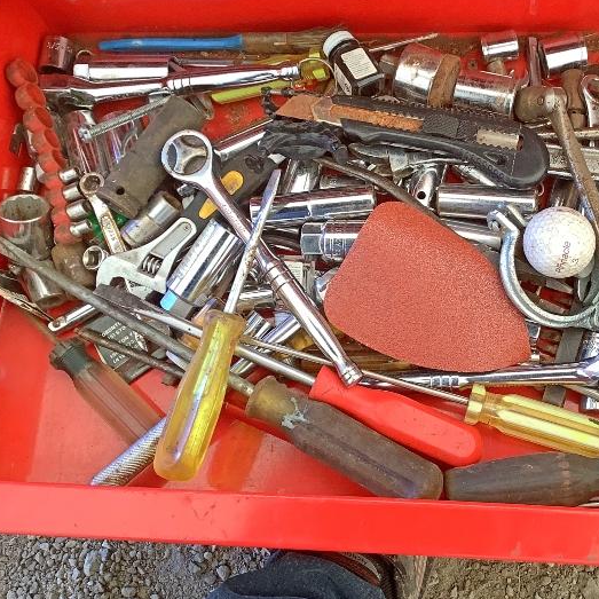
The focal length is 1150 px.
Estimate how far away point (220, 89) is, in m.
0.770
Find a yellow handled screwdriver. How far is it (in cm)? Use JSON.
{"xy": [501, 412], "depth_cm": 69.3}
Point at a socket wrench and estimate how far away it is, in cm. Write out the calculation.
Location: (205, 178)
Edge pixels: (173, 136), (356, 379)
Span in the image = sqrt((356 - 173)**2 + (379 - 136)**2) = 304 px
Actual span ~ 18.9 cm
Depth = focal length * actual span / span in the image = 1150 * 18.9 / 304 = 71.5 cm
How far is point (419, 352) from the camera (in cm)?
70.6
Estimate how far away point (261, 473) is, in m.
0.718
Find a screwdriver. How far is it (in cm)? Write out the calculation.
Location: (355, 401)
Edge pixels: (101, 288), (479, 452)
Span in the image = sqrt((479 - 101)**2 + (452 - 288)**2) = 412 px
Actual span ~ 24.6 cm
Depth = focal length * actual span / span in the image = 1150 * 24.6 / 412 = 68.7 cm
